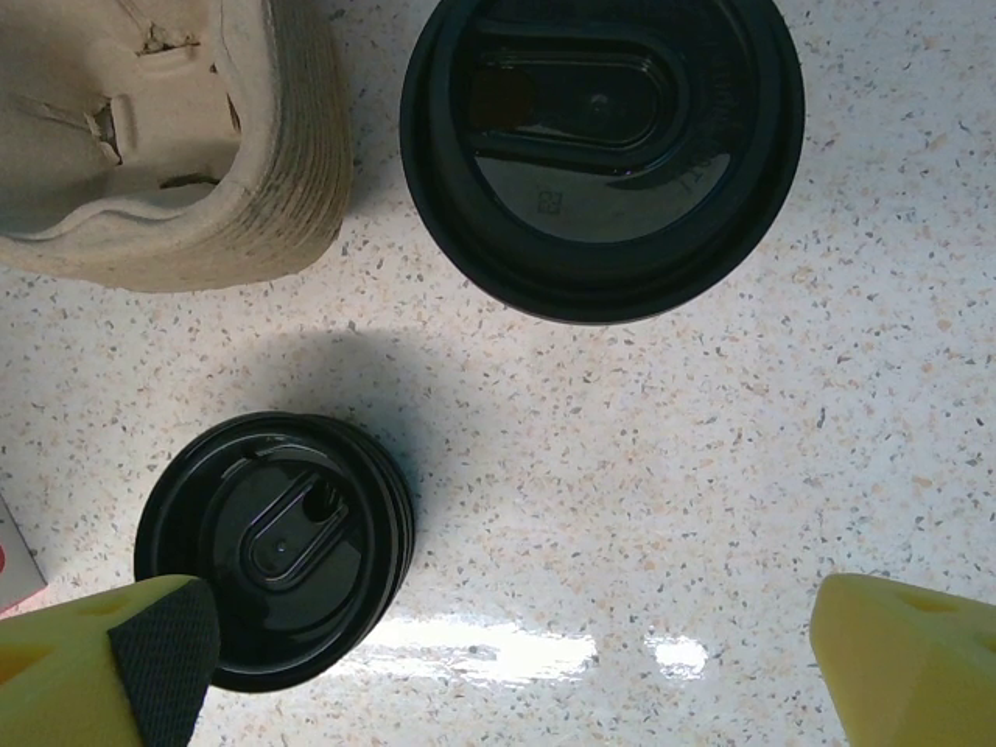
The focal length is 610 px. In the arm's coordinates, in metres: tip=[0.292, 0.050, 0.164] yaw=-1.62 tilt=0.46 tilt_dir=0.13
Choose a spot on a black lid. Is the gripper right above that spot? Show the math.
Black lid: at (599, 148)
Spot straight below the gripper: (541, 462)
Offset right in the image ≈ 0.016 m
Offset up in the image ≈ 0.081 m
Image right, in the arm's axes = (cos(yaw), sin(yaw)) = (cos(-1.62), sin(-1.62)) = (-0.049, -0.999)
Image up, in the arm's axes = (-sin(yaw), cos(yaw)) = (0.999, -0.049)
Move = offset right · image right + offset up · image up = 0.016 · (-0.049, -0.999) + 0.081 · (0.999, -0.049) = (0.080, -0.020) m
Goal = tip + move = (0.292, 0.050) + (0.080, -0.020) = (0.372, 0.030) m
Length of the move = √(0.080² + (-0.020)²) = 0.082 m
Lined up (within 0.02 m)? 0.082 ≥ 0.02, so no
